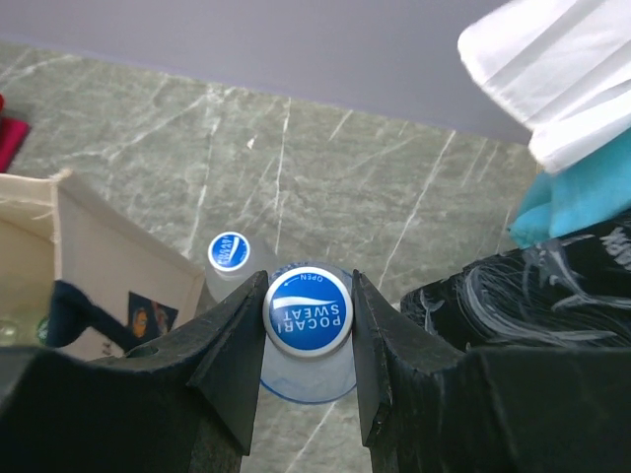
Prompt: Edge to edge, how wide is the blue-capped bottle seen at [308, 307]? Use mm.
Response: ~26 mm

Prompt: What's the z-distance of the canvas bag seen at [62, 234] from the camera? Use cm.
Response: ~21.6 cm

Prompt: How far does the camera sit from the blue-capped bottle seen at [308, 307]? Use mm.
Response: ~123 mm

